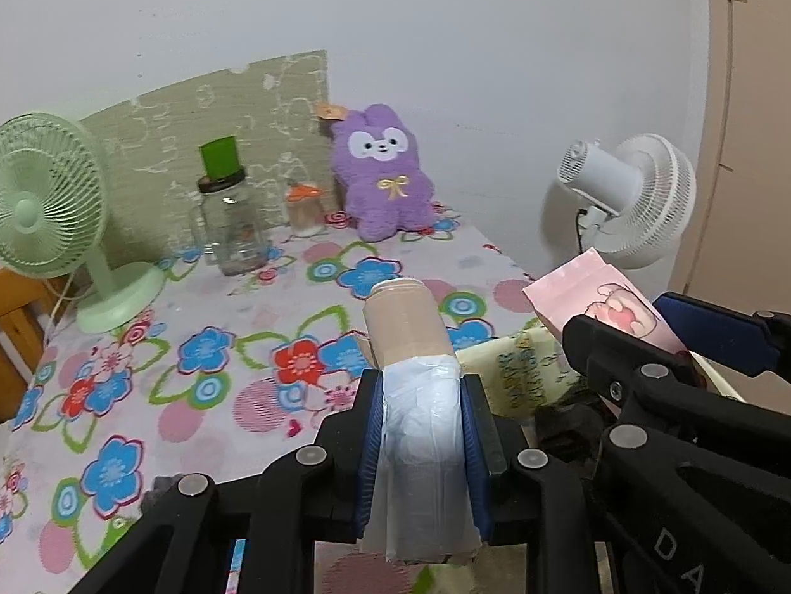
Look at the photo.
1. If a second camera were placed far out along the first camera's view direction, facing back at it, which object would it see as closer, the tan core or the purple plush rabbit?
the purple plush rabbit
2. Would it be wrong to call the tan core the larger one compared with the purple plush rabbit?
yes
3. Centered and lined up on top of the purple plush rabbit, would the tan core extend past both ends of it?
no
4. Which would a lidar pulse from the camera bounce back from later: the purple plush rabbit or the tan core?
the purple plush rabbit
5. If the photo is revealed on screen with an upward wipe, which of the purple plush rabbit or the tan core shows up first?
the tan core
